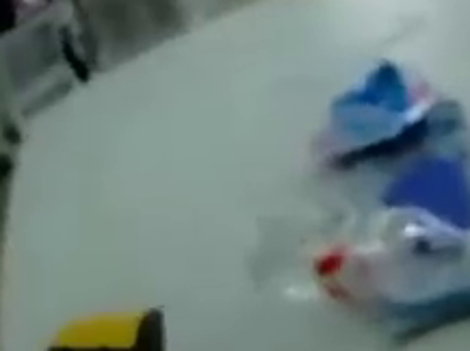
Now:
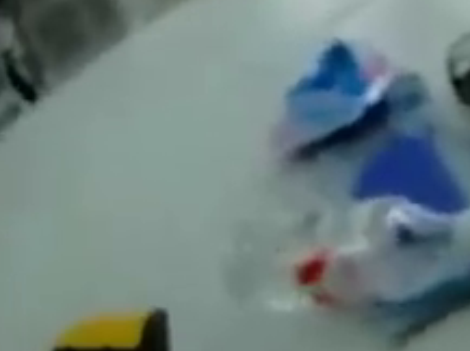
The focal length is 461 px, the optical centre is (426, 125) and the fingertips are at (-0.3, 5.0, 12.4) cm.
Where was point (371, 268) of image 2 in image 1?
[384, 270]
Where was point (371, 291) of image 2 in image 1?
[382, 291]
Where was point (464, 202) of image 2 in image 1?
out of view
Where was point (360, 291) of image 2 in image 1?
[372, 290]
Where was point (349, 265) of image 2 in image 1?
[364, 264]
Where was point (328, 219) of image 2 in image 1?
[351, 221]
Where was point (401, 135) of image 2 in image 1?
[434, 157]
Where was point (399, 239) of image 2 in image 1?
[416, 249]
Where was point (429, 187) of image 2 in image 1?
[451, 204]
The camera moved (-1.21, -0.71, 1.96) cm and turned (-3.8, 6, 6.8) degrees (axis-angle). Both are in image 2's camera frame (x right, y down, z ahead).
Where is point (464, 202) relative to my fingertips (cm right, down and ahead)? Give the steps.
Same point in image 1: out of view, so can't triangulate
Depth ≈ 30.7 cm
Right of the camera = (x − centre x) × depth ÷ focal length = (464 − 426) × 30.7 ÷ 461 = 2.5 cm
Down from the camera = (y − centre y) × depth ÷ focal length = (202 − 125) × 30.7 ÷ 461 = 5.1 cm
From the fingertips = (right, down, depth) − fingertips = (2.5, 5.1, 30.7) − (-0.3, 5.0, 12.4) = (2.8, 0.1, 18.3) cm
Is that point where the fingertips would close? no
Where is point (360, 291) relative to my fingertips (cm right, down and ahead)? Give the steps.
Same point in image 1: (372, 290)
Lens distortion: large, but it mostly cancels out here
Corrected for the turn = (372, 290) rotated by (3.8, -6, -6.8) degrees = (342, 267)
Parallax in y = 267 − 291 = -24 px
Pixels from centre = 267 − 125 = 142 px
Depth = (focal length × move down − pixels from centre × move ahead) ÷ parallax = (461 × (-0.71) − 142 × 1.96) ÷ (-24) = (-327.31 − 278.32) ÷ (-24) = -605.63 ÷ (-24) = 25.2 cm
Right of the camera ≈ -3.8 cm
Down from the camera ≈ 9.6 cm
From the fingertips = (right, down, depth) − fingertips = (-3.8, 9.6, 25.2) − (-0.3, 5.0, 12.4) = (-3.5, 4.6, 12.8) cm
Is that point where the fingertips would close? no
